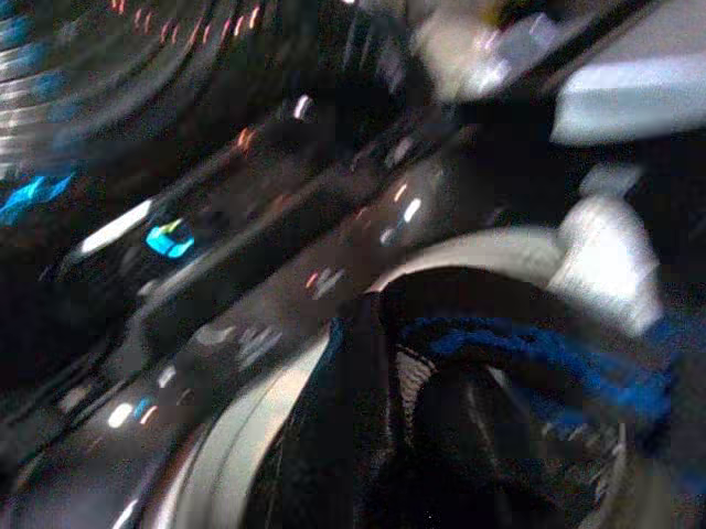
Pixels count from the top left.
<question>How far from the camera would you say point column 25, row 473 is? Reply in plain English.</question>
<answer>The distance between the camera and point column 25, row 473 comes out to 337 mm.</answer>
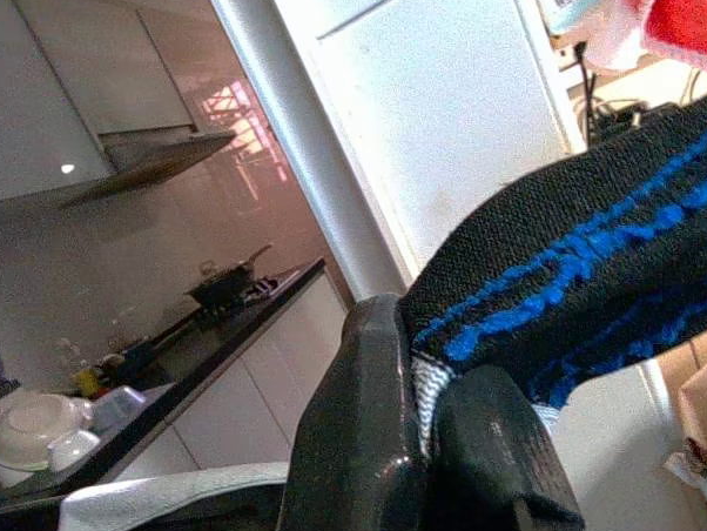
<question>How far from the camera would you say point column 370, row 127 is? Reply in plain English.</question>
<answer>The distance between the camera and point column 370, row 127 comes out to 351 mm.</answer>
